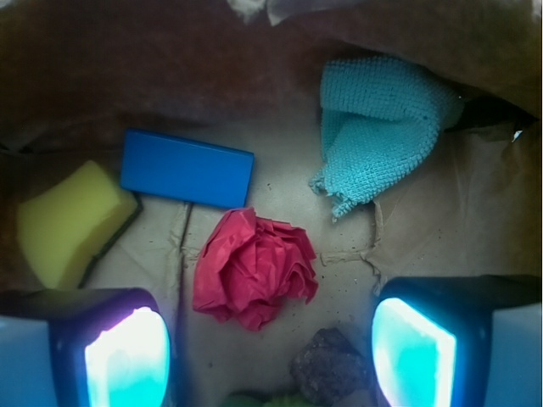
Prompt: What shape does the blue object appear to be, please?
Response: A rectangular block

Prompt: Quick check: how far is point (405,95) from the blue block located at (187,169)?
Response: About 96 mm

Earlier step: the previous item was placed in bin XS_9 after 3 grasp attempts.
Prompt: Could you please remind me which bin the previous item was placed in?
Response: Bin XS_9

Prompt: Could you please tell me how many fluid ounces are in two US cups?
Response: Two US cups are equal to 16 US fluid ounces.

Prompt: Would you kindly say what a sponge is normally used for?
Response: A sponge is normally used for wiping and cleaning surfaces or dishes.

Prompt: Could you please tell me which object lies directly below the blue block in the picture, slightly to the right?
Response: The crumpled red paper

